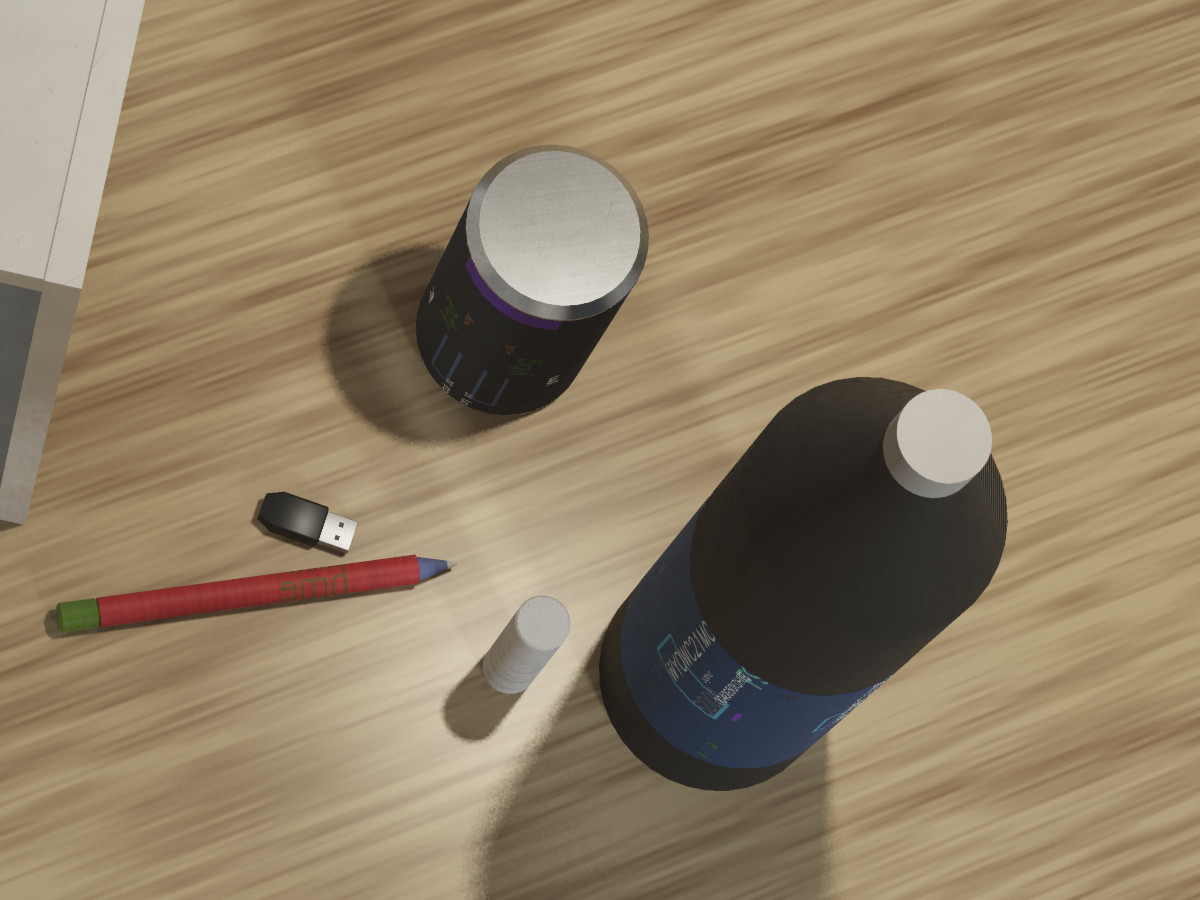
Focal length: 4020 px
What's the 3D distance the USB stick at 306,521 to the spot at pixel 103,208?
Approx. 0.14 metres
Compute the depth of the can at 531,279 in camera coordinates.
Approx. 1.41 metres
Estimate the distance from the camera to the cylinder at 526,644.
Approx. 1.43 metres
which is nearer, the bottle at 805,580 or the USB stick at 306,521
The bottle
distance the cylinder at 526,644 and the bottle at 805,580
Approx. 0.18 metres
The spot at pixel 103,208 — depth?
Approx. 1.52 metres
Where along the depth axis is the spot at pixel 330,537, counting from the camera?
Approx. 1.49 metres
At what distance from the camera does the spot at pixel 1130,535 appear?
Approx. 1.56 metres
